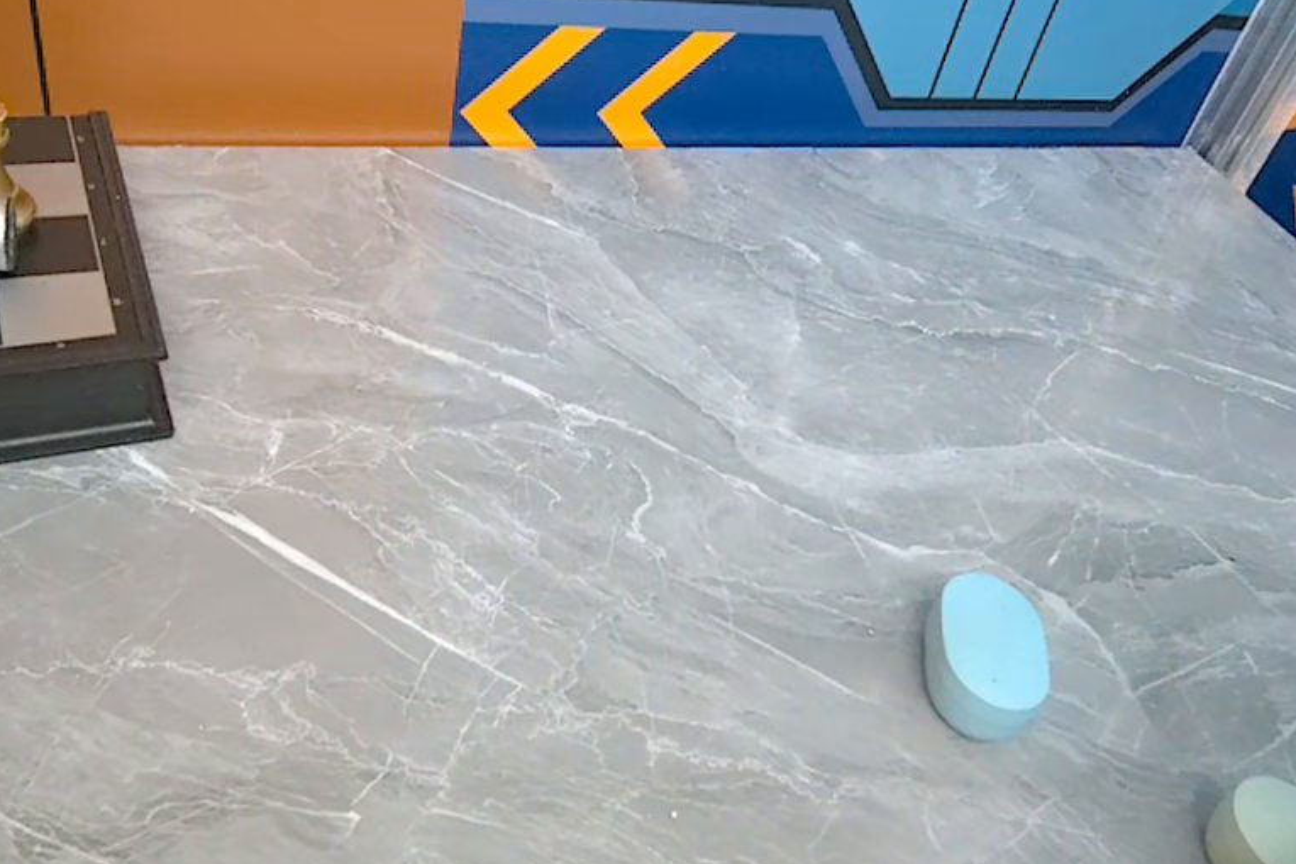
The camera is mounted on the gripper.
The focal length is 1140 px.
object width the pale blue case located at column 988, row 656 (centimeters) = 5
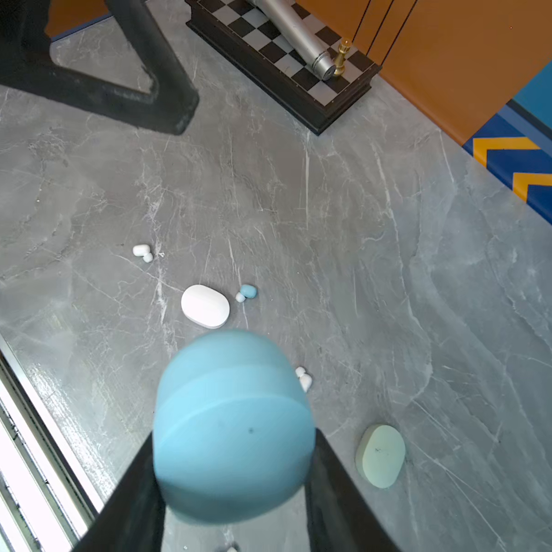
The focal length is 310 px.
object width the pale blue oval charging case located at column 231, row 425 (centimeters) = 4
